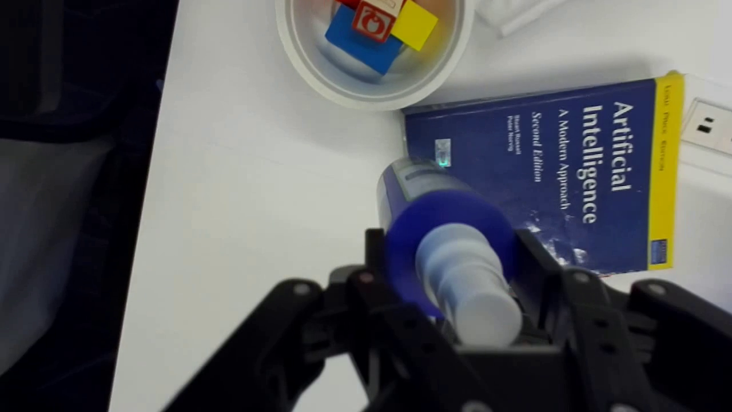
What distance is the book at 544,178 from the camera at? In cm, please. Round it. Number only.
40
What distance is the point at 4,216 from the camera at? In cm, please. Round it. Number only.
45
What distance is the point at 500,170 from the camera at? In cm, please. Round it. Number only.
40
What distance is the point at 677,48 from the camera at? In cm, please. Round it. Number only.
39
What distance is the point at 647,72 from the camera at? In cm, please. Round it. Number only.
40
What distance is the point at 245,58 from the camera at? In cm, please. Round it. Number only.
40
